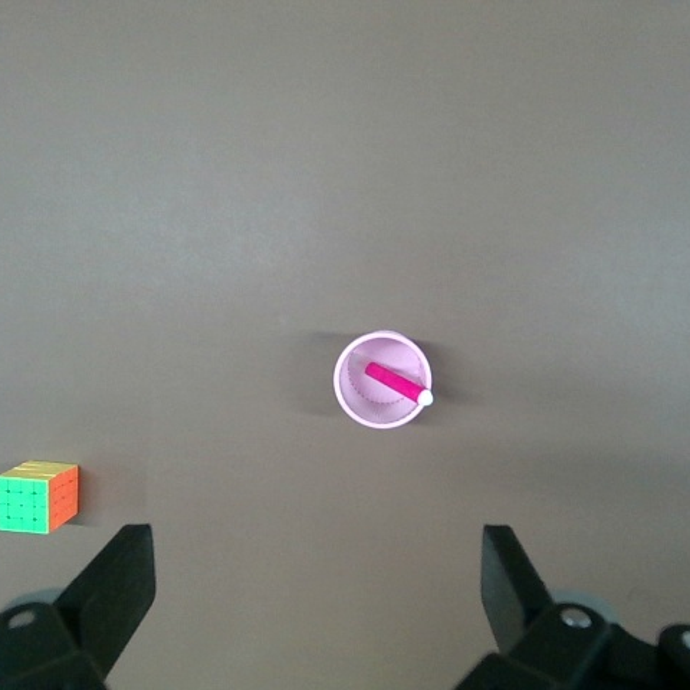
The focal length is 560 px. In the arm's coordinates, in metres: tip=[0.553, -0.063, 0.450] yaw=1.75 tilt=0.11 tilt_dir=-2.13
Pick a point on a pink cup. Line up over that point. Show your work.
Pink cup: at (375, 406)
Going straight down, the gripper lands at: (377, 401)
Offset right in the picture ~ -0.002 m
Offset up in the picture ~ -0.004 m
Picture right, in the arm's axes = (cos(yaw), sin(yaw)) = (cos(1.75), sin(1.75)) = (-0.178, 0.984)
Picture up, in the arm's axes = (-sin(yaw), cos(yaw)) = (-0.984, -0.178)
Move = offset right * picture right + offset up * picture up = -0.002 * (-0.178, 0.984) + (-0.004) * (-0.984, -0.178) = (0.004, -0.001) m
New position = tip + move = (0.553, -0.063) + (0.004, -0.001) = (0.557, -0.064) m
Length of the move = sqrt(0.004**2 + (-0.001)**2) = 0.004 m
Lined up before the move (within 0.02 m)? 0.004 < 0.02, so yes
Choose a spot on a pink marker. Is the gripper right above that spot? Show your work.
Pink marker: at (396, 381)
Going straight down, the gripper lands at: (377, 401)
Offset right in the picture ~ 0.021 m
Offset up in the picture ~ 0.027 m
Picture right, in the arm's axes = (cos(yaw), sin(yaw)) = (cos(1.75), sin(1.75)) = (-0.178, 0.984)
Picture up, in the arm's axes = (-sin(yaw), cos(yaw)) = (-0.984, -0.178)
Move = offset right * picture right + offset up * picture up = 0.021 * (-0.178, 0.984) + 0.027 * (-0.984, -0.178) = (-0.030, 0.016) m
New position = tip + move = (0.553, -0.063) + (-0.030, 0.016) = (0.523, -0.047) m
Length of the move = sqrt((-0.030)**2 + 0.016**2) = 0.034 m
Lined up (within 0.02 m)? 0.034 >= 0.02, so no
